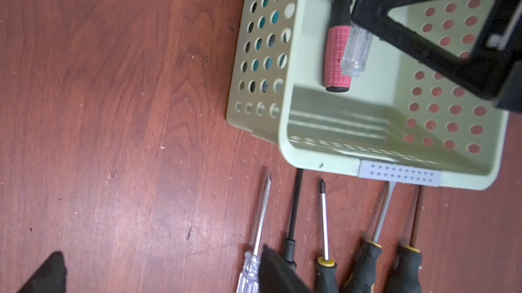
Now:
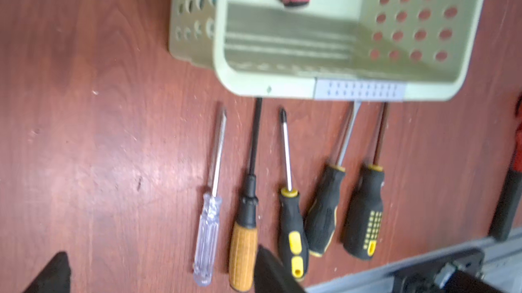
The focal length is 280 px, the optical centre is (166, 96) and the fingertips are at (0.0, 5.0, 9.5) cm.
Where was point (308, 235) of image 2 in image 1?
out of view
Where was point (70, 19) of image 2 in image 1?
[151, 86]
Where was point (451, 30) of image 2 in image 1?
[481, 126]
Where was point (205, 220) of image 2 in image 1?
[245, 278]
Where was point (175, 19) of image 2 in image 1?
[235, 94]
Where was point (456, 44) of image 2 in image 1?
[488, 139]
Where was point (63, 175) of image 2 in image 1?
[127, 217]
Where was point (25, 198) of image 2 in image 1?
[94, 233]
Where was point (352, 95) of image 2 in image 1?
[392, 177]
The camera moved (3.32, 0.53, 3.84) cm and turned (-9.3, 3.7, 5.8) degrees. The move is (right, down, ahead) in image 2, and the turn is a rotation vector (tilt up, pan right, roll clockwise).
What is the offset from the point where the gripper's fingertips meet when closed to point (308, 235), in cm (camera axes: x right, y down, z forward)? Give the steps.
In image 1: out of view, so can't triangulate
Depth: about 27.3 cm
Right of the camera: about 13.8 cm
Down from the camera: about 12.7 cm
From the fingertips = (right, down, depth) - fingertips = (13.8, 12.7, 27.3) - (0.0, 5.0, 9.5) = (13.8, 7.7, 17.8) cm
Between the fingers? no
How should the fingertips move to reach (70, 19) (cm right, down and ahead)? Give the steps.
In image 1: (151, 86)
Lens distortion: small
Without the rotation = (151, 86) rotated by (9.3, -3.7, -5.8) degrees = (129, 42)
Disparity in x = 129 - 70 = 59 px
Pixels from centre = 129 - 166 = -37 px
Depth = (focal length * move right - pixels from centre * move ahead) / disparity = (280 * 3.32 - (-37) * 3.84) / 59 = (929.6 - (-142.08)) / 59 = 1071.68 / 59 = 18.2 cm
Right of the camera: about -6.3 cm
Down from the camera: about -4.7 cm
From the fingertips = (right, down, depth) - fingertips = (-6.3, -4.7, 18.2) - (0.0, 5.0, 9.5) = (-6.3, -9.7, 8.7) cm
Between the fingers? no
